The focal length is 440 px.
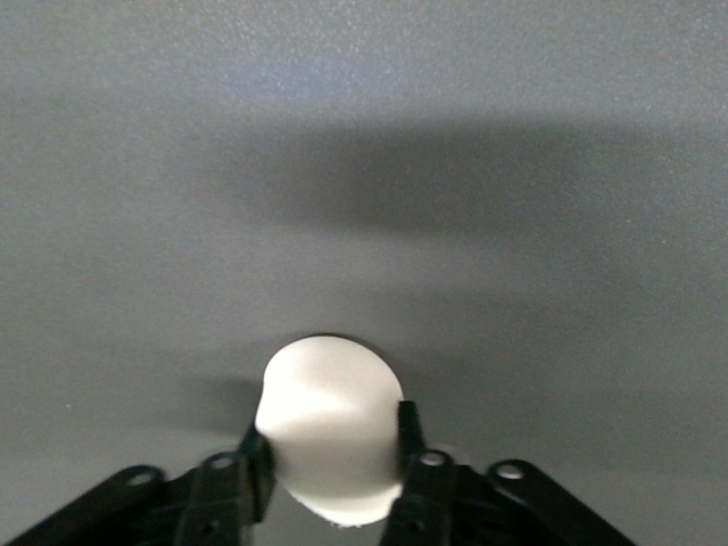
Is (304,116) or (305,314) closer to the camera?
(304,116)

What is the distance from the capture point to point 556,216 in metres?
0.134

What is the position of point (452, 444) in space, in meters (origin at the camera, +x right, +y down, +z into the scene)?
(0.033, 0.065, 0.171)

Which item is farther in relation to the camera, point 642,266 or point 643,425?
point 643,425

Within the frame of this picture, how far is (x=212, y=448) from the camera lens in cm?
17.9

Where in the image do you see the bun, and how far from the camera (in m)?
[330, 439], 0.130 m

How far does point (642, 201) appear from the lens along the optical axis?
0.428ft

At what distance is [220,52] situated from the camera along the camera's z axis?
0.396 ft

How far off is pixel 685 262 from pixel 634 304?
1.9cm

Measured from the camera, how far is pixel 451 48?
11.7cm

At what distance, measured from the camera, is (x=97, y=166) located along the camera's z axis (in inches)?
5.33

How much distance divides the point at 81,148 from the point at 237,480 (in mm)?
108

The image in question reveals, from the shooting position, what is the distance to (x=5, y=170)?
0.450 ft

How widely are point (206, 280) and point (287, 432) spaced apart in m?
0.058

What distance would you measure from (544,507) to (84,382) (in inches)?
6.53

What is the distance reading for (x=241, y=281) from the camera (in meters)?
0.148

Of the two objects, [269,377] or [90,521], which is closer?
[90,521]

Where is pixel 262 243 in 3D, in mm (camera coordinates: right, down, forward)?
(-34, -11, 142)
